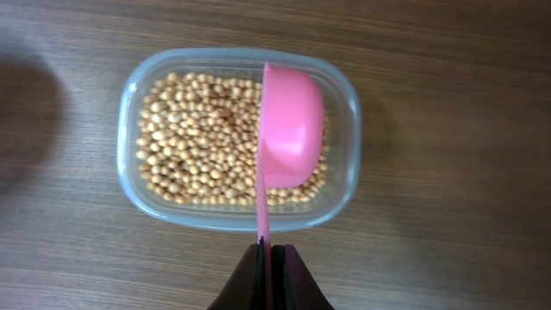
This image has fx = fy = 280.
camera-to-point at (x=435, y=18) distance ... 27.2 cm
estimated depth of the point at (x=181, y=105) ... 19.3 cm
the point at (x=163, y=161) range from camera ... 19.1 cm
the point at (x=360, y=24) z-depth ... 26.7 cm
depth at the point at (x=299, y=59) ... 18.9 cm
